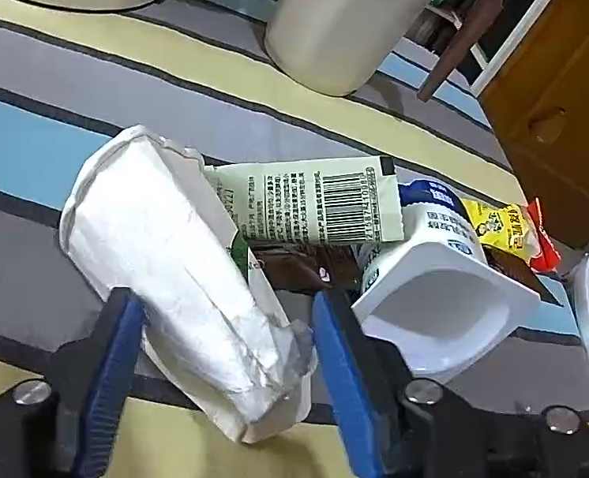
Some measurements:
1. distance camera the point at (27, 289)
~13.2 centimetres.
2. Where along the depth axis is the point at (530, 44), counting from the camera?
~104.9 centimetres.
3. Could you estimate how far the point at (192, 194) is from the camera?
~12.4 centimetres.
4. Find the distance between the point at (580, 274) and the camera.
~32.6 centimetres.
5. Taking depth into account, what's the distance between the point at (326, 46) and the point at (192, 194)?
~17.7 centimetres.
